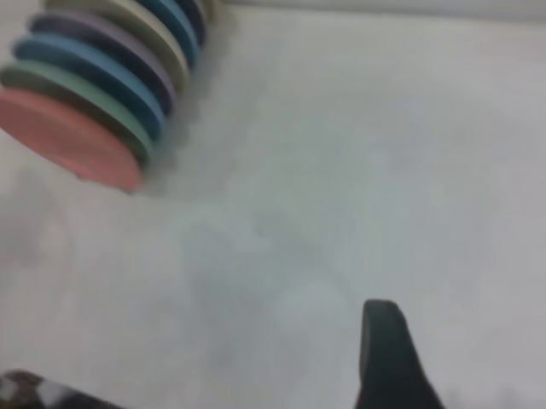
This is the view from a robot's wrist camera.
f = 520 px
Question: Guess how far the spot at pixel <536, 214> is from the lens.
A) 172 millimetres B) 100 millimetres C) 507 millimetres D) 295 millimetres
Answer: C) 507 millimetres

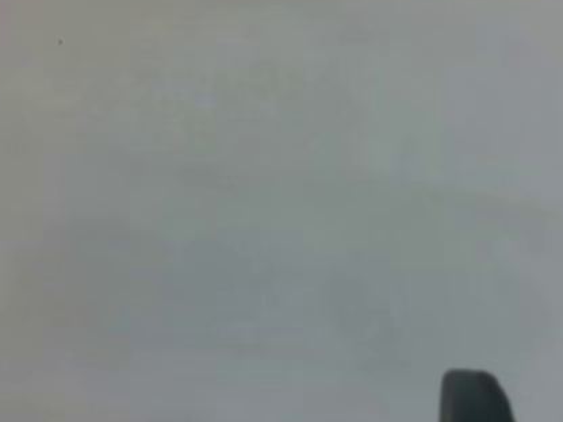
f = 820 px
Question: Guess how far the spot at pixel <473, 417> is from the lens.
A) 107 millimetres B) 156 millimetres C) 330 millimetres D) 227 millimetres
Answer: A) 107 millimetres

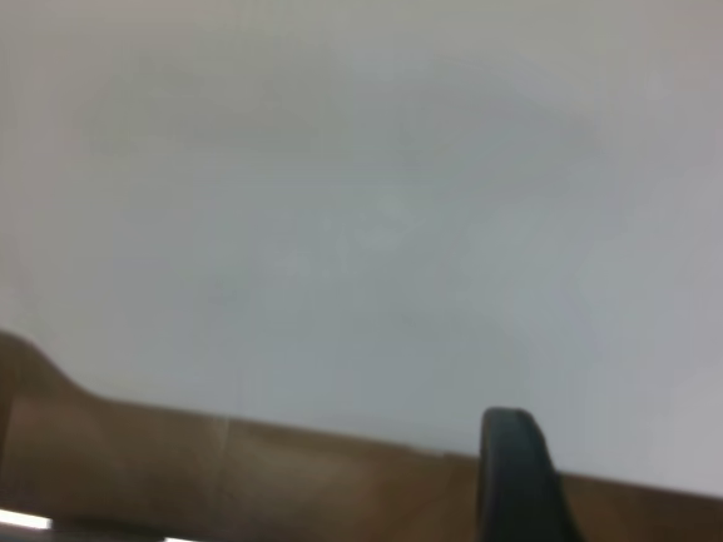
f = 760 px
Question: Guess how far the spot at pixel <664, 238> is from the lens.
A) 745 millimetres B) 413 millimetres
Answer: B) 413 millimetres

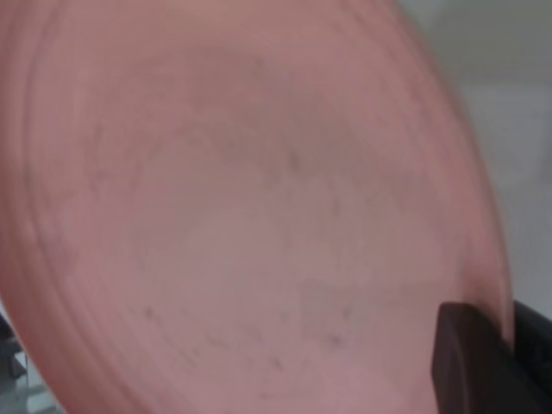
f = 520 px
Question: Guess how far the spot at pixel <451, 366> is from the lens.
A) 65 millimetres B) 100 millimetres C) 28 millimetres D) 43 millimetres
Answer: B) 100 millimetres

